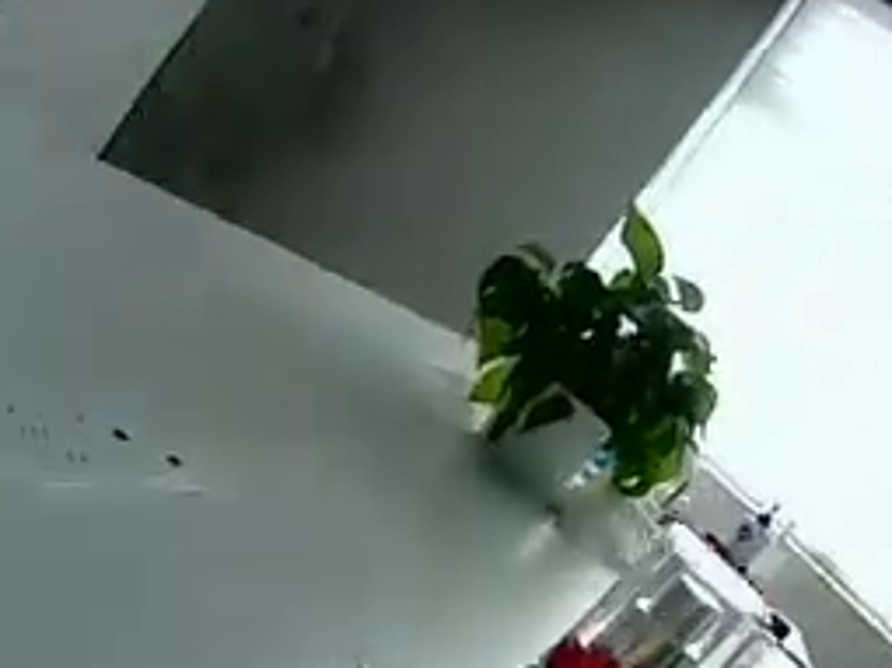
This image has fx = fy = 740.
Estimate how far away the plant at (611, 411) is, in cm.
93.3
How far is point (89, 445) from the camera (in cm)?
35.0
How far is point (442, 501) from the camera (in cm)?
64.7
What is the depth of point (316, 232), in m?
2.902
